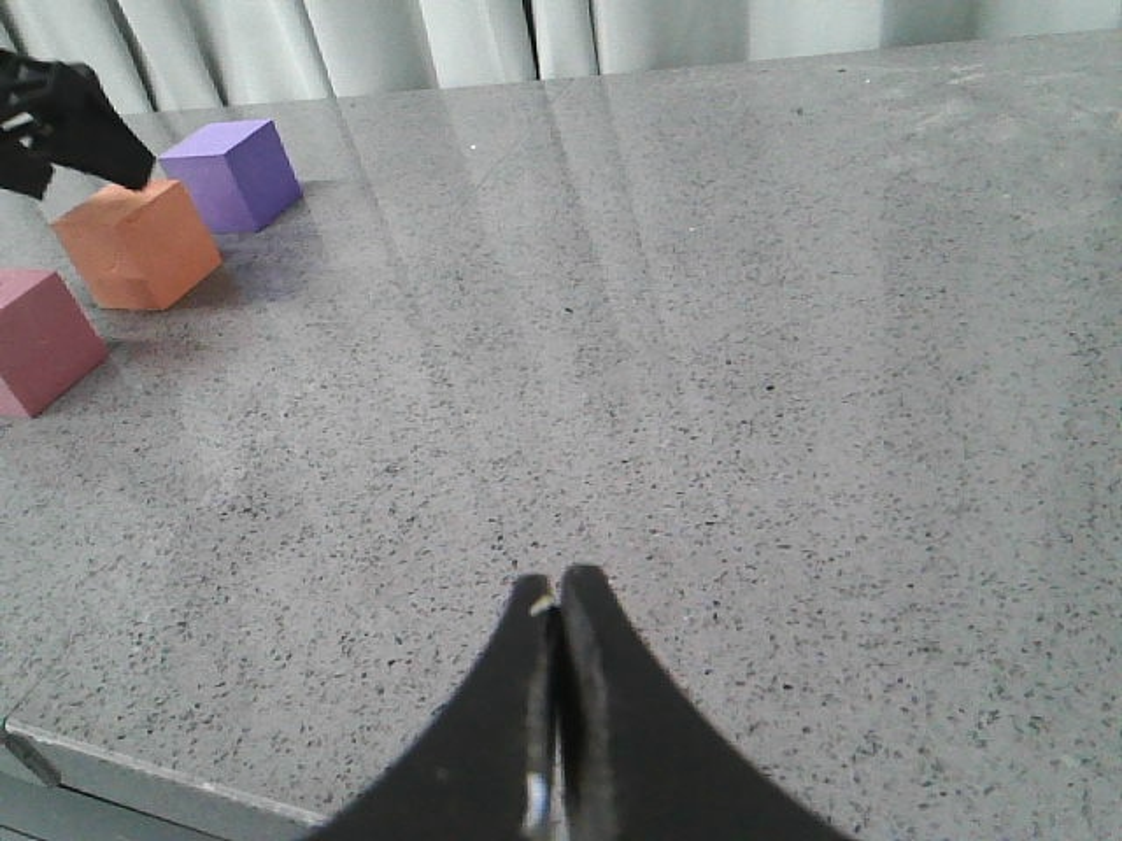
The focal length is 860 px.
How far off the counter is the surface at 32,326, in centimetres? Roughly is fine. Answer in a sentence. The surface at 32,326 is 5 cm above the counter.
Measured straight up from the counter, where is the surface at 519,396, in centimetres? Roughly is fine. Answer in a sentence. Relative to the counter, the height of the surface at 519,396 is 0 cm.
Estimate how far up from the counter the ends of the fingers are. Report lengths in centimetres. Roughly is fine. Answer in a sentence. The fingertips are 13 cm off the counter.
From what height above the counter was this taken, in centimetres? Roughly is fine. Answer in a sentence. The lens's height over the counter is 23 cm.
